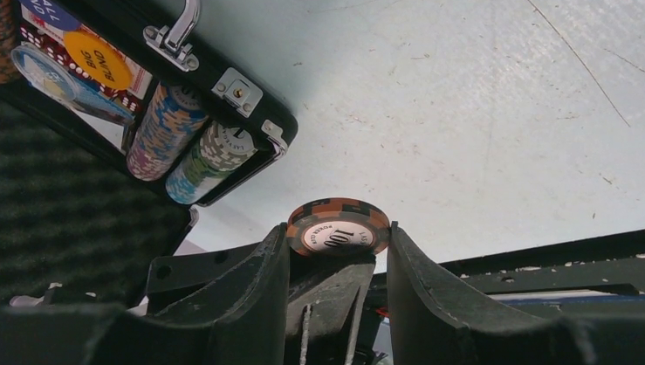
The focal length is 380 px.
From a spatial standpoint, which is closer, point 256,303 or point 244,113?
point 256,303

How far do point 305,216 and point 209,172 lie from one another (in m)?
0.203

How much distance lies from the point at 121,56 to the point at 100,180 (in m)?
0.183

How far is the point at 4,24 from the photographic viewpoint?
0.282 metres

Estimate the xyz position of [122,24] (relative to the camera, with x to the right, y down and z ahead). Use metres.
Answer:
(-0.117, -0.092, 0.228)

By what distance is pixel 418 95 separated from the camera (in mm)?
227

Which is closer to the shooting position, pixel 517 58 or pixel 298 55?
pixel 517 58

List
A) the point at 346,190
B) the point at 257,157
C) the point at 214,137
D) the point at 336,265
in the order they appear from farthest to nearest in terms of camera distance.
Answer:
the point at 346,190 > the point at 257,157 > the point at 214,137 > the point at 336,265

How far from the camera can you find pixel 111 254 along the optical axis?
15.80 inches

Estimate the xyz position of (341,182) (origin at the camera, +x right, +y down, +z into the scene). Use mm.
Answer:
(18, 1, 343)

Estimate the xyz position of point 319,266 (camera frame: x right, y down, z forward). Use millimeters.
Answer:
(-1, 34, 150)

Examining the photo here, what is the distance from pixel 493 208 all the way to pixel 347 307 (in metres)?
0.175

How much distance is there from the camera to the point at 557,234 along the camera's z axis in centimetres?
28.2

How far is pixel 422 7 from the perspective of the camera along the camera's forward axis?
183 millimetres

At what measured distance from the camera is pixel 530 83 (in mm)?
192

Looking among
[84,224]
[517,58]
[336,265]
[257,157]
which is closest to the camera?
[336,265]

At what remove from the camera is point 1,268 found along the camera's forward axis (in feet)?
1.188

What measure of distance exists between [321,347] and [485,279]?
0.852 ft

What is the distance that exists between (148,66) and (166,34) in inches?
0.93

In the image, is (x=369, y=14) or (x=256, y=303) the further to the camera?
(x=369, y=14)

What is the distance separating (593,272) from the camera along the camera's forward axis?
29.8 centimetres

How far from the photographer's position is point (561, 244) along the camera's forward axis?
0.959 feet

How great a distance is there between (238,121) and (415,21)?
0.132m
